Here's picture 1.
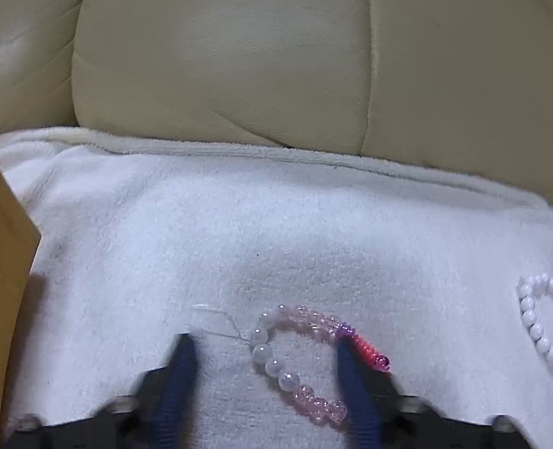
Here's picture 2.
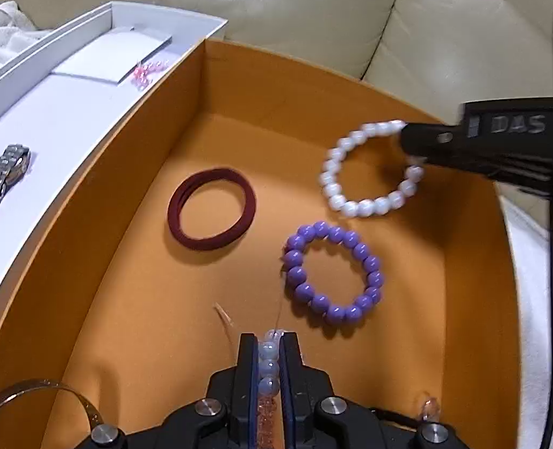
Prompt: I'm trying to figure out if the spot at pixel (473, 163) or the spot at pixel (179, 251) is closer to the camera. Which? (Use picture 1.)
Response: spot at pixel (179, 251)

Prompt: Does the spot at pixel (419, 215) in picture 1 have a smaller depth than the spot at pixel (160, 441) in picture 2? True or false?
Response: false

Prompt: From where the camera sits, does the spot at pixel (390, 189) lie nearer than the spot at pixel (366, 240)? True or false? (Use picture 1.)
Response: false

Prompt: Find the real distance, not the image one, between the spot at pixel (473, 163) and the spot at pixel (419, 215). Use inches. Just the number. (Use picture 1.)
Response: 3.6

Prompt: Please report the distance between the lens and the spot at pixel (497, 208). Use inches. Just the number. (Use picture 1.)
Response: 8.9

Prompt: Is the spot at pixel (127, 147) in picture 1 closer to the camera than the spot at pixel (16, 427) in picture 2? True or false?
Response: false

